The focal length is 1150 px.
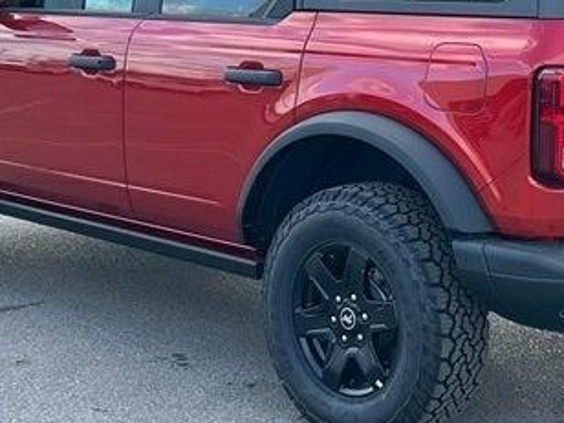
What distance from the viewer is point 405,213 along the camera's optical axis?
3.61 m

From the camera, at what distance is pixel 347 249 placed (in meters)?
3.79

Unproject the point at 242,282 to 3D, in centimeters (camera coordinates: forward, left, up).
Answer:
(568, 19, -35)

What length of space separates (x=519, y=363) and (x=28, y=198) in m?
2.27

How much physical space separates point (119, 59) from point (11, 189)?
3.56 ft

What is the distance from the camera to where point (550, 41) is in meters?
3.21

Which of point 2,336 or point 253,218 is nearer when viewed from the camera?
point 253,218

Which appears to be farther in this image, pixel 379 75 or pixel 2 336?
pixel 2 336

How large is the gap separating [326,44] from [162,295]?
2097mm

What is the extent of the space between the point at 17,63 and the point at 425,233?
2.23m

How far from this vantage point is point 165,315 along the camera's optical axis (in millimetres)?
5218

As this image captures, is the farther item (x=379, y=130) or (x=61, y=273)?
(x=61, y=273)

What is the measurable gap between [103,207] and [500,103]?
2076 millimetres

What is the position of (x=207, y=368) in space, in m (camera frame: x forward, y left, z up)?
(4.56, 0.28, -0.61)

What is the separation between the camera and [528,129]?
3.24 meters

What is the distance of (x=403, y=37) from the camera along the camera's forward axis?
3.55 metres

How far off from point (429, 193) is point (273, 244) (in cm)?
73

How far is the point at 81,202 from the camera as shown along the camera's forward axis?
4.91 meters

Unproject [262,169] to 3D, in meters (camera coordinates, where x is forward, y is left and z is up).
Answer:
(3.96, 0.07, 0.15)

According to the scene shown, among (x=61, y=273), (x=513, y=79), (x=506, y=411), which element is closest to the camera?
(x=513, y=79)

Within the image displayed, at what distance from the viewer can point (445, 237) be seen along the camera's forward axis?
3.59m

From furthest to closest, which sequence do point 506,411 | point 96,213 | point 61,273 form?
point 61,273
point 96,213
point 506,411

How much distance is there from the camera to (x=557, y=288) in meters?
3.27
